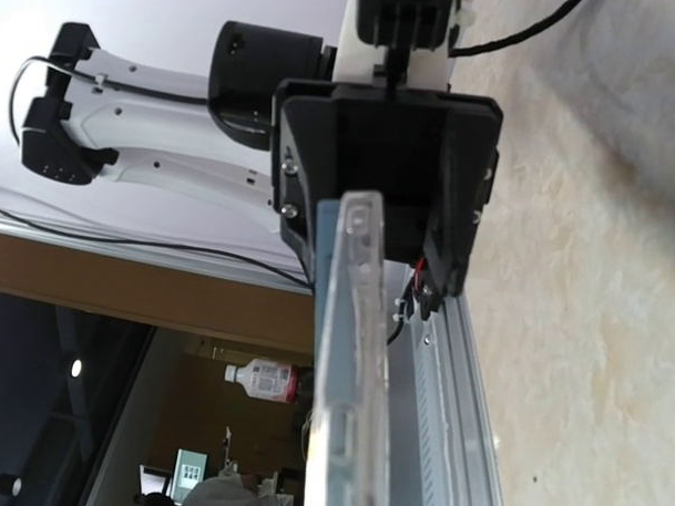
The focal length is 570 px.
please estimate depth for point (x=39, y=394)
~15.0 feet
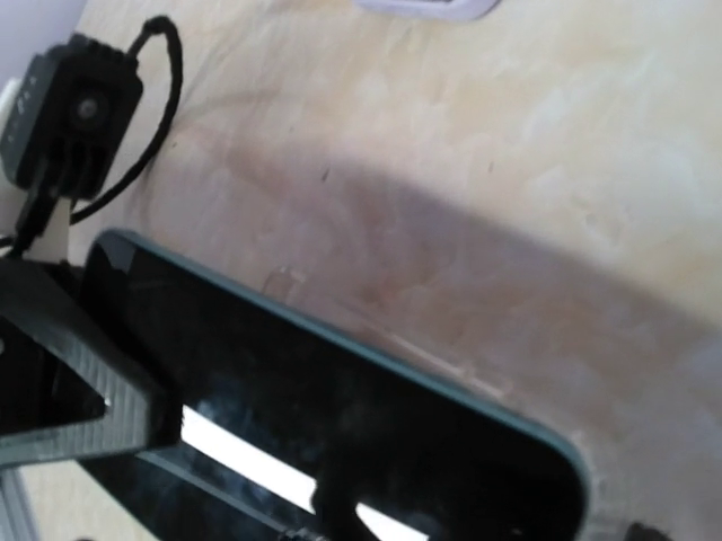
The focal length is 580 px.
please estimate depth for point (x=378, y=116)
~0.7 feet
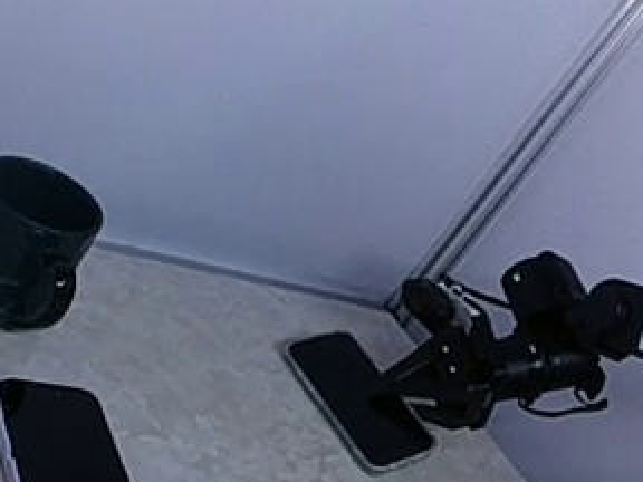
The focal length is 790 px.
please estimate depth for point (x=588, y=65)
~3.0 feet
